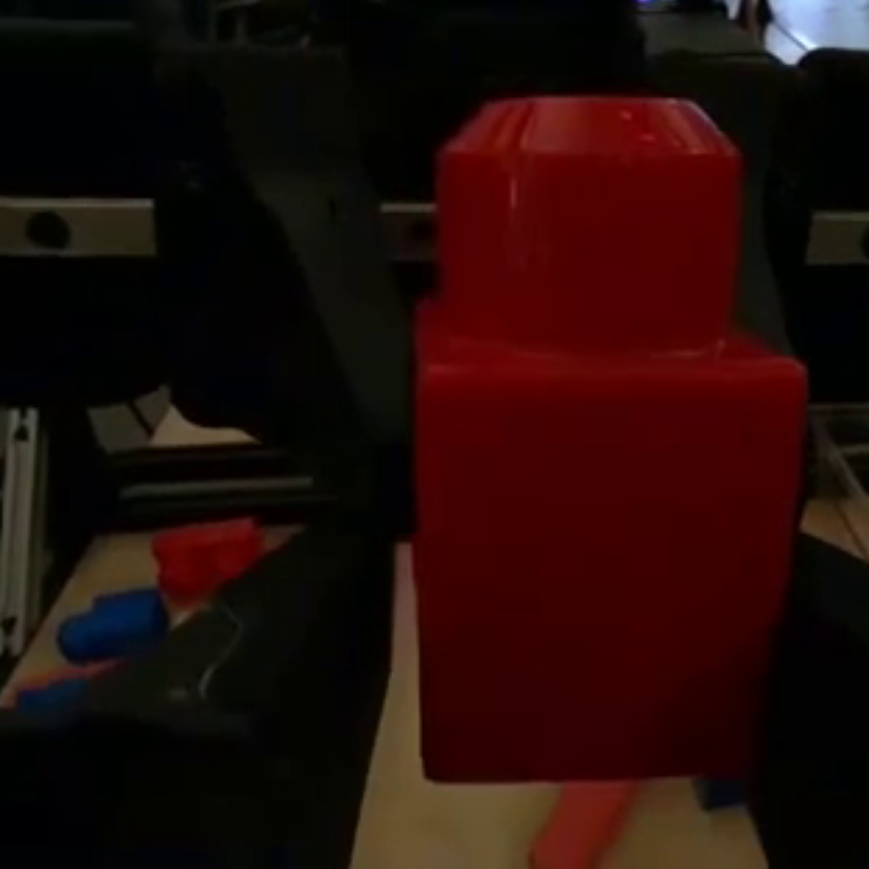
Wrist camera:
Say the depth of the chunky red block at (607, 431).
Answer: approximately 7.3 cm
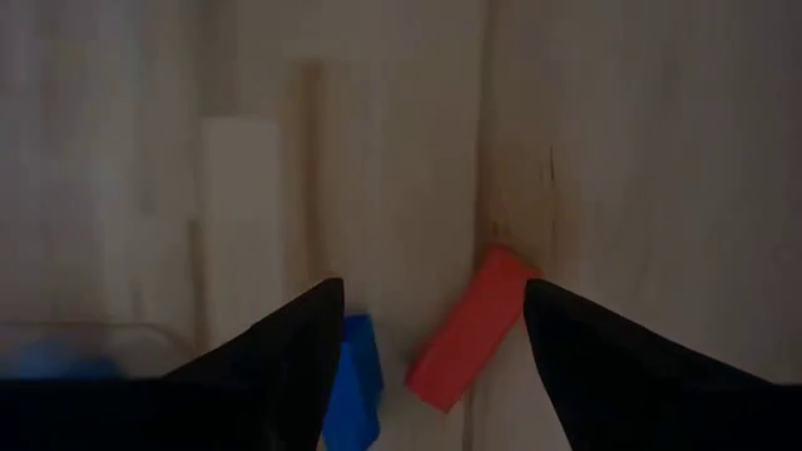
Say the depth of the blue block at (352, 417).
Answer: approximately 17.4 cm
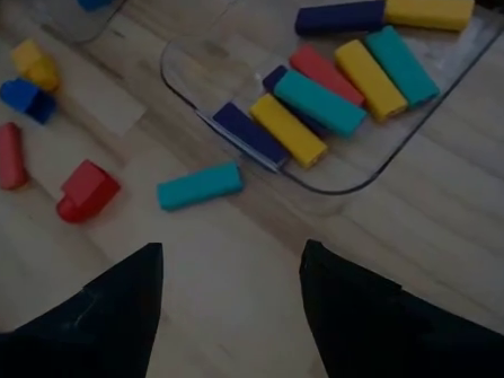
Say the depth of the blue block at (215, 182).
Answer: approximately 32.2 cm
